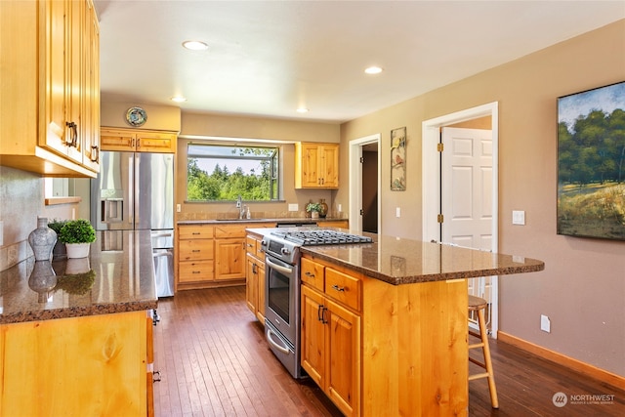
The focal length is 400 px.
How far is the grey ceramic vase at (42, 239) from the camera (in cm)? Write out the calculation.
Opposite edges: (47, 218), (35, 260)
Actual span ≈ 21.1 cm
Span in pixels = √((47 − 35)² + (260 − 218)²) = 44 px
Depth = focal length × actual span ÷ span in pixels = 400 × 21.1 ÷ 44 = 191.8 cm
